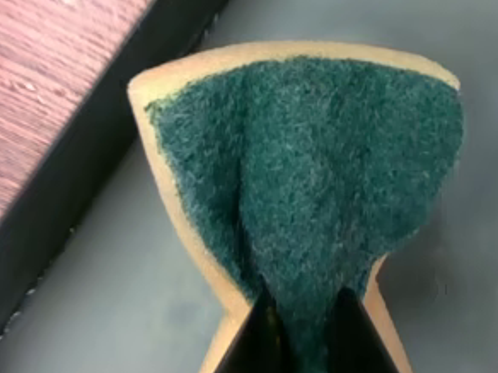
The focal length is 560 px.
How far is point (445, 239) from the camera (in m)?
0.178
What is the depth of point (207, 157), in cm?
8.6
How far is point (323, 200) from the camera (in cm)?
8.6
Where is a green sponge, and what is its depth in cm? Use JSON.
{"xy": [307, 140], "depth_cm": 8.4}
